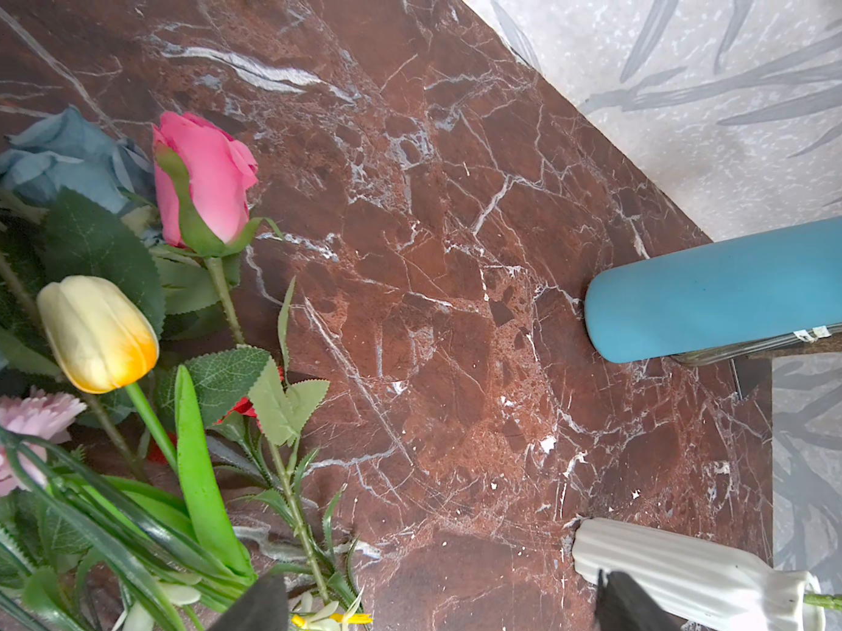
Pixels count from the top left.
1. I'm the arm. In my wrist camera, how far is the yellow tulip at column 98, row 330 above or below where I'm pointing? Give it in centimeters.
up by 3 centimetres
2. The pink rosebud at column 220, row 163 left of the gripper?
yes
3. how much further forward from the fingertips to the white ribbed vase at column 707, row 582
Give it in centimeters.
14 centimetres
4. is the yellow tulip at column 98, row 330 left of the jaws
yes
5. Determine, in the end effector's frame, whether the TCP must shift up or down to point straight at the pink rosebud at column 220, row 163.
up
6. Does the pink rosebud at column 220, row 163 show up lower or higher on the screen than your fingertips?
higher
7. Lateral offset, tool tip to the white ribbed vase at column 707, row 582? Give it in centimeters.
right by 20 centimetres
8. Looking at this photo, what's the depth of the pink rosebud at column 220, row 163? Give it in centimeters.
19 centimetres
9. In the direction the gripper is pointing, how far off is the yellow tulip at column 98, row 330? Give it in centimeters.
9 centimetres
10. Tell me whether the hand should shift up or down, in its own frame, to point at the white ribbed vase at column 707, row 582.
down
